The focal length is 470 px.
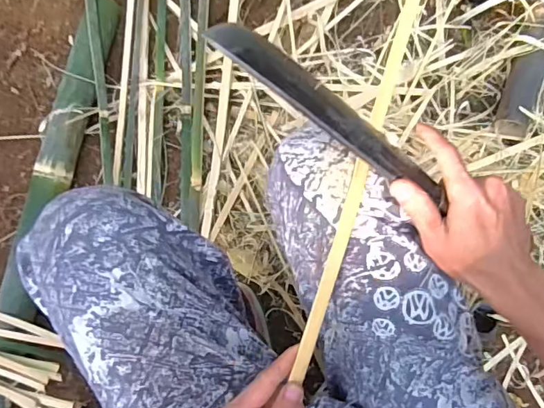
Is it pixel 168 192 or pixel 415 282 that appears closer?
pixel 415 282

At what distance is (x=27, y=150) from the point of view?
951mm

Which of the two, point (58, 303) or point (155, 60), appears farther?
point (155, 60)

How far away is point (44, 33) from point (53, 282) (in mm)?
775

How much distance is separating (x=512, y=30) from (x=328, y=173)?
0.640m

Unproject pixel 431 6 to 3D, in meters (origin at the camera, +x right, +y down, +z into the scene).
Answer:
(0.301, -0.363, 0.893)

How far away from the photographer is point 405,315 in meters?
0.389

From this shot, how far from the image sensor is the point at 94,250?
37.7cm

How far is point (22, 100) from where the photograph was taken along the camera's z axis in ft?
3.232

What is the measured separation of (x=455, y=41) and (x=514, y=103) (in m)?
0.180

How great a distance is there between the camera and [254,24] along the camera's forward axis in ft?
3.069

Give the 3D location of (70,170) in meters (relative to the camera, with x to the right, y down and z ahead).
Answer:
(-0.334, -0.050, 0.882)

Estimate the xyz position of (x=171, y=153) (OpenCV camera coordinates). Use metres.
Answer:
(-0.171, -0.085, 0.898)

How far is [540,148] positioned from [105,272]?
719mm

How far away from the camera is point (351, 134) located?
36.6 cm

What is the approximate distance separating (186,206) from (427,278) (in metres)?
0.552

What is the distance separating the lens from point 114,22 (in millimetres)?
957

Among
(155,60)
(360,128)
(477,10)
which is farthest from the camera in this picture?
(155,60)

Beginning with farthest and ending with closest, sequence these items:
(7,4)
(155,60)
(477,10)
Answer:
(7,4) > (155,60) > (477,10)

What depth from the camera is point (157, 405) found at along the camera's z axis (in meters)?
0.394

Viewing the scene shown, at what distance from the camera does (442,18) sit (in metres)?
0.872

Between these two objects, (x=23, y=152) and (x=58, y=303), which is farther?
(x=23, y=152)

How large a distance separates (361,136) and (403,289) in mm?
134
